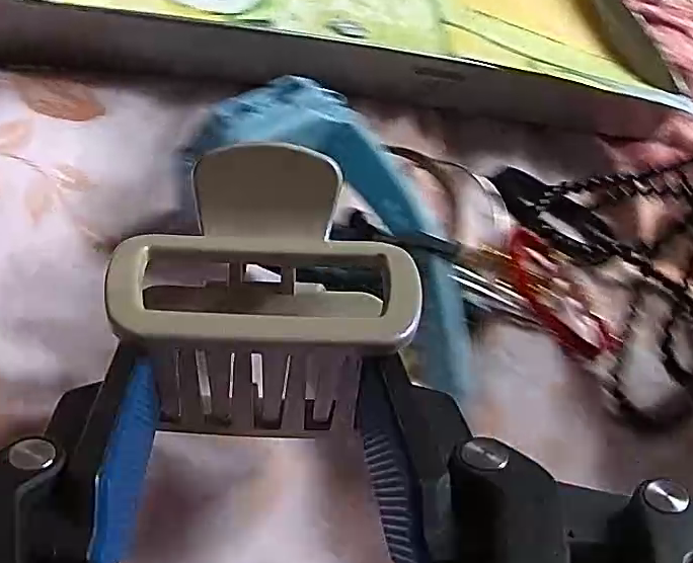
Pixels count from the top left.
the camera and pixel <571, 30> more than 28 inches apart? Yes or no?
No

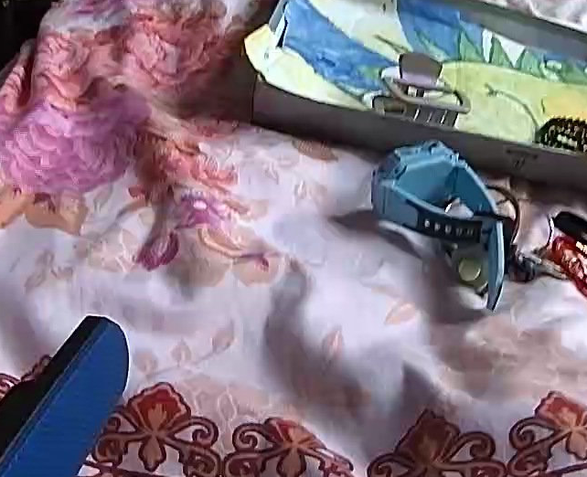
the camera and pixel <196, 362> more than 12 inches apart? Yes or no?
No

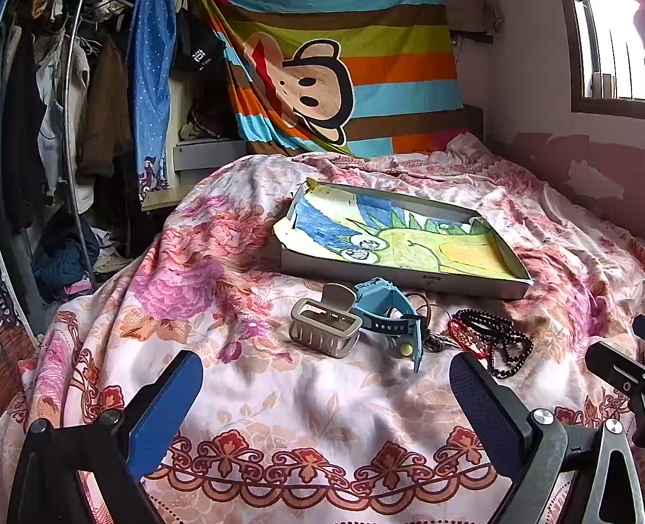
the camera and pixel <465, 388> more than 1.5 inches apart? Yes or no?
Yes

